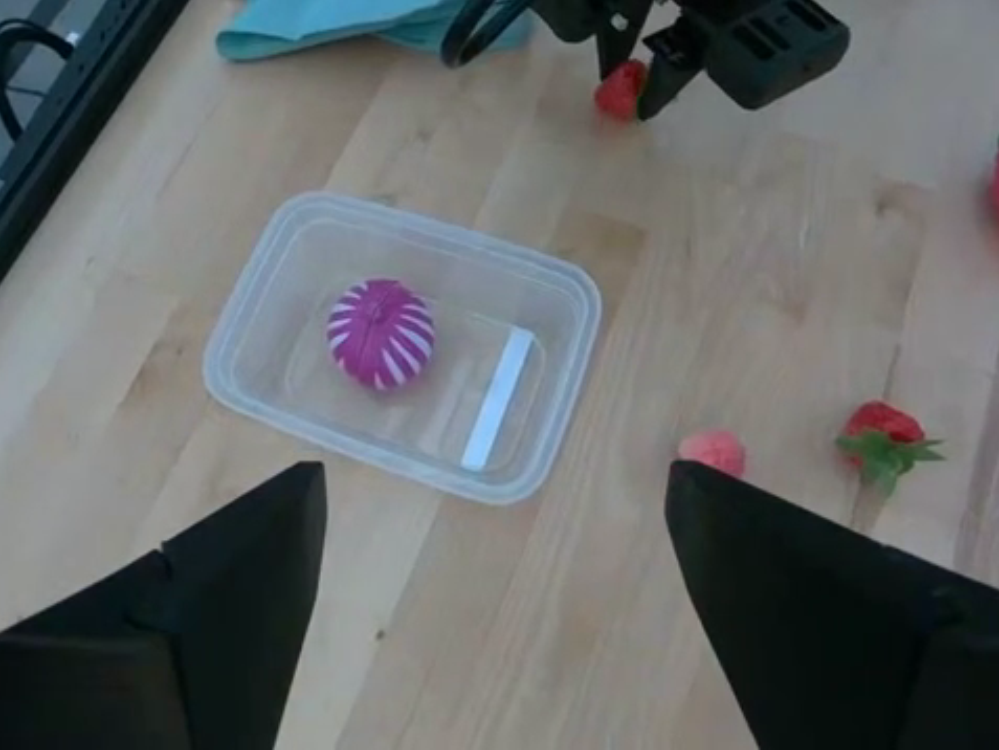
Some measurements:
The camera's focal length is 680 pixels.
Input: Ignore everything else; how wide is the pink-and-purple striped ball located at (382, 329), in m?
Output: around 0.05m
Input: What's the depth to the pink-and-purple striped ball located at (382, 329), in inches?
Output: around 13in
